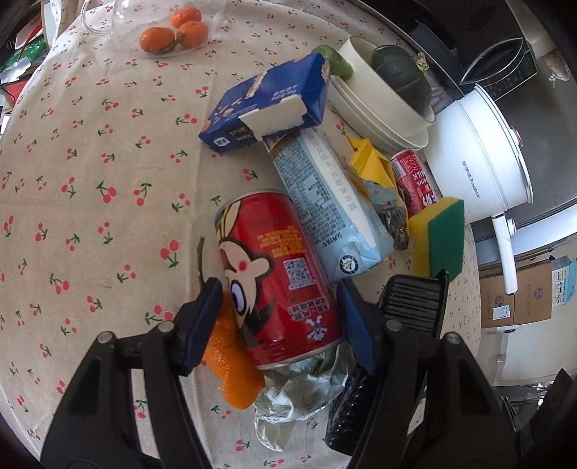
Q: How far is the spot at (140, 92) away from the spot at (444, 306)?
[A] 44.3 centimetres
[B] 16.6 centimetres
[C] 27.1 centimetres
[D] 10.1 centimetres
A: [C] 27.1 centimetres
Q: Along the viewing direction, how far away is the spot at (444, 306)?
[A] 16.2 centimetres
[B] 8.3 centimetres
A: [B] 8.3 centimetres
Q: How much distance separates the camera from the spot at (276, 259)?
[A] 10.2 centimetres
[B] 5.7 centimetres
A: [A] 10.2 centimetres
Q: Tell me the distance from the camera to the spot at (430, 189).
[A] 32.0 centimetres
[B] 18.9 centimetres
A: [B] 18.9 centimetres
